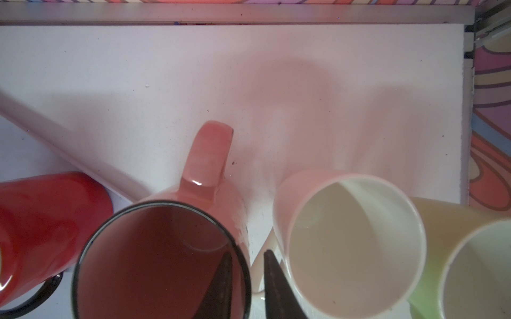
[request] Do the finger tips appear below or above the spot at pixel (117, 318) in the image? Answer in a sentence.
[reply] In the image, the finger tips are above the spot at pixel (117, 318).
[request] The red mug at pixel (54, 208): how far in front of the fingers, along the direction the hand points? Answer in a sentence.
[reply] Counting only the direction the gripper points, the red mug at pixel (54, 208) is ahead of the jaw tips by 0.049 m.
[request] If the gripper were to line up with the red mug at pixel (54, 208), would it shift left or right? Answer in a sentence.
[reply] From the hand's current position, the red mug at pixel (54, 208) is to the left.
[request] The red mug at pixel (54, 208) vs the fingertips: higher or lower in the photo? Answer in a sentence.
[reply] The red mug at pixel (54, 208) is higher in the photo.
